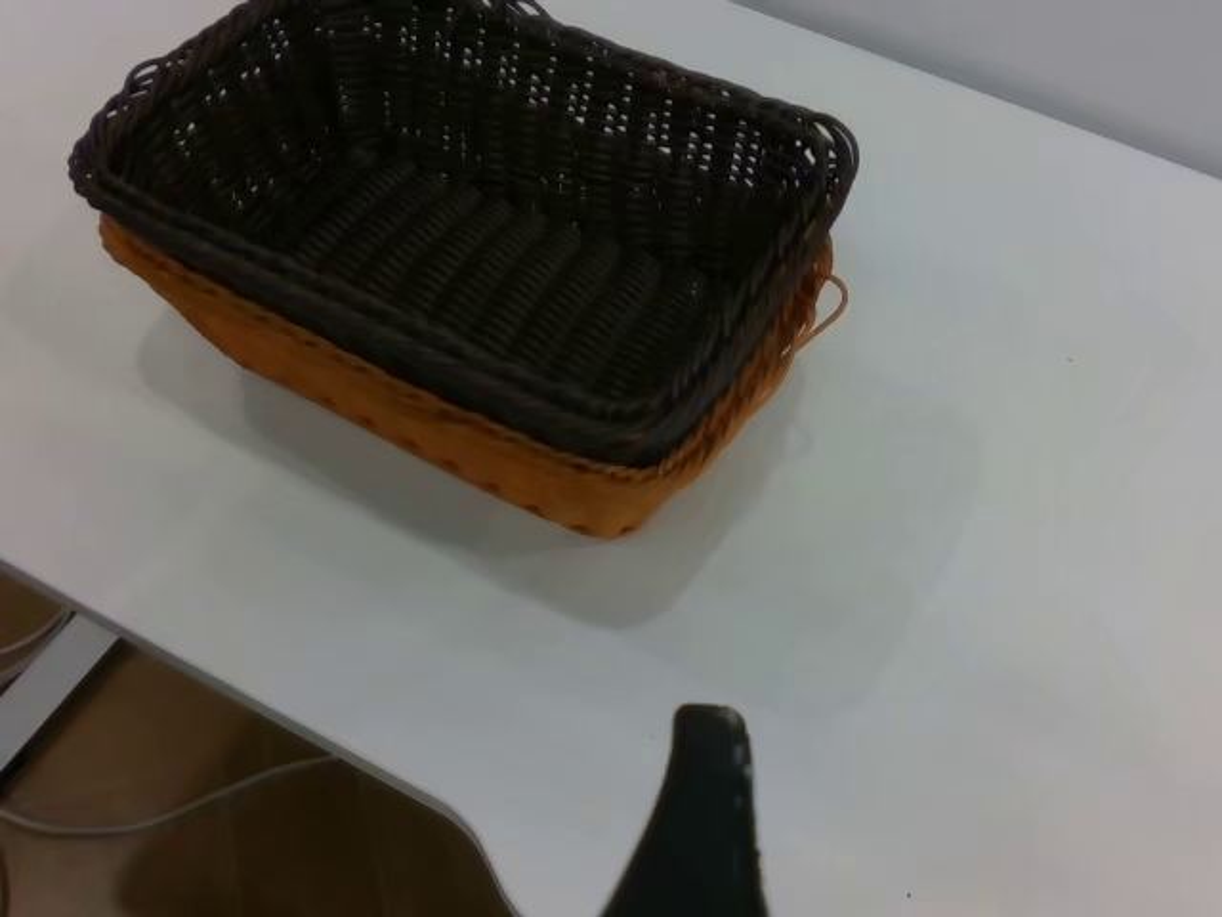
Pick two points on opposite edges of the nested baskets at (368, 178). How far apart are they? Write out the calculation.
Real size: about 31.9 cm
Edge pixels: (130, 74), (792, 363)
Apparent size = sqrt((792 - 130)^2 + (363 - 74)^2) = 722 px
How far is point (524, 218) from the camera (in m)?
0.631
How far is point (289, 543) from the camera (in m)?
0.546
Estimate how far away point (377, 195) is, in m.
0.637
